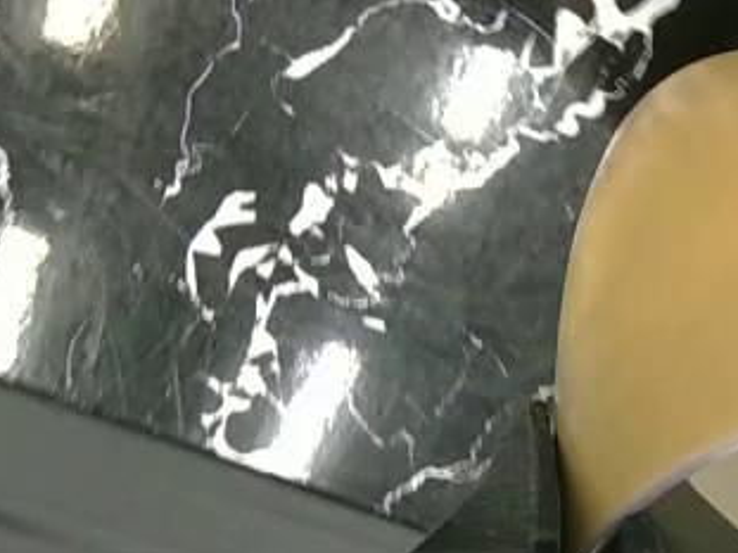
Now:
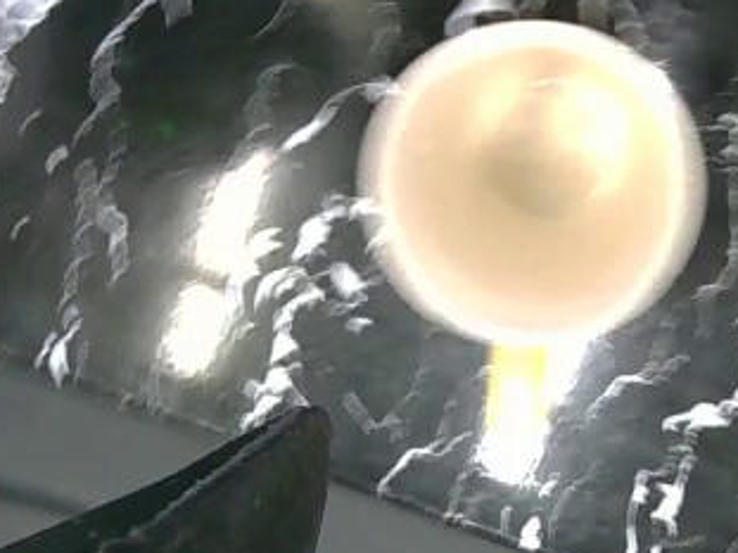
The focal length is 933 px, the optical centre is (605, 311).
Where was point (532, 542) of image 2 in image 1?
out of view
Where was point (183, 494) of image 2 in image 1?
on the gripper
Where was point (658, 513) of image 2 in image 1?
hidden
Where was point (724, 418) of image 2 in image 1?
out of view
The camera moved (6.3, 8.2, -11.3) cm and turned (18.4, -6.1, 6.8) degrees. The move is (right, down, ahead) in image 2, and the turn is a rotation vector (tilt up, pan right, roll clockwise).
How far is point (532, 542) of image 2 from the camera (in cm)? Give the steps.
Match in image 1: out of view, so can't triangulate
Estimated depth ≈ 37.4 cm
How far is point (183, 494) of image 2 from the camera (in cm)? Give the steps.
Match in image 1: it moves with the camera, so can't triangulate
Estimated depth ≈ 10.5 cm
